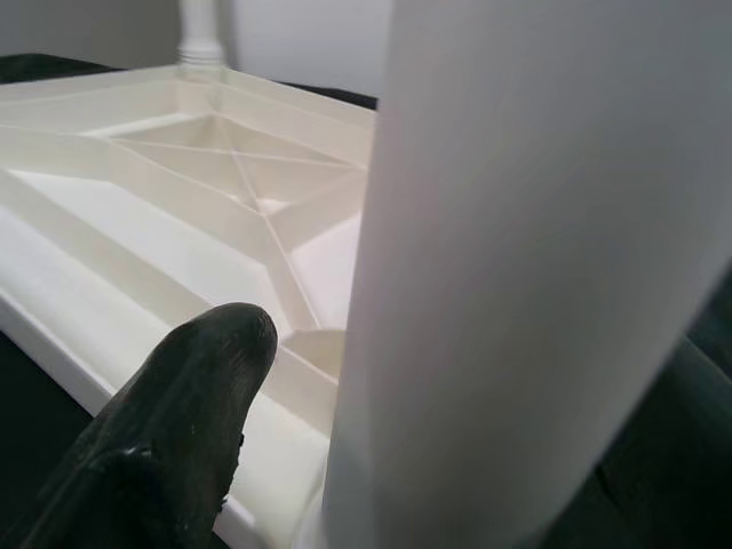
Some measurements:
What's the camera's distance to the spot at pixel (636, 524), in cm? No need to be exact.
about 6 cm
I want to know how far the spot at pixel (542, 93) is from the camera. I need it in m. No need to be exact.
about 0.04 m
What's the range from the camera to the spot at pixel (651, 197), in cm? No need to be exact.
about 5 cm
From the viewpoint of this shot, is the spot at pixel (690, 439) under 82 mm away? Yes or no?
yes
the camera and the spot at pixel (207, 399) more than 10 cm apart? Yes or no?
no
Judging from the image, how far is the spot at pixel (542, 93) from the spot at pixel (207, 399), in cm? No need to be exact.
about 6 cm
